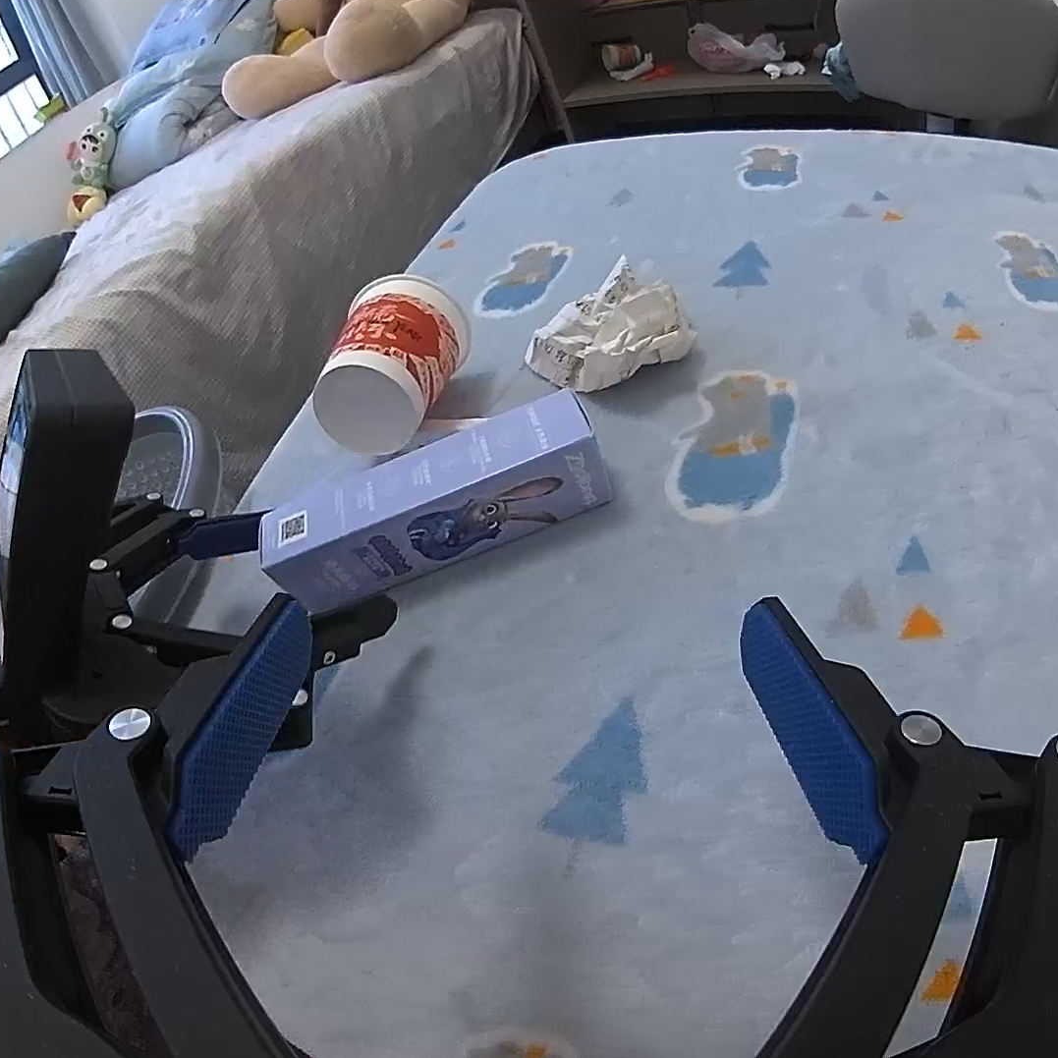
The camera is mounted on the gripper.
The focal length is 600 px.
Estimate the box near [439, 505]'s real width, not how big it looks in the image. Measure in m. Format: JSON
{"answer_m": 0.052}
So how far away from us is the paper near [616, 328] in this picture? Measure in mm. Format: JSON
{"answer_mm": 288}
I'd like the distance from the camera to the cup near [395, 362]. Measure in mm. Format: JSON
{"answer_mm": 267}
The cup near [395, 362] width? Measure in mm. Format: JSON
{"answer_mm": 59}
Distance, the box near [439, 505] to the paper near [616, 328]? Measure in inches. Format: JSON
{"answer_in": 4.9}
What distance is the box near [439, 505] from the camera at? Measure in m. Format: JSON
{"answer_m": 0.236}
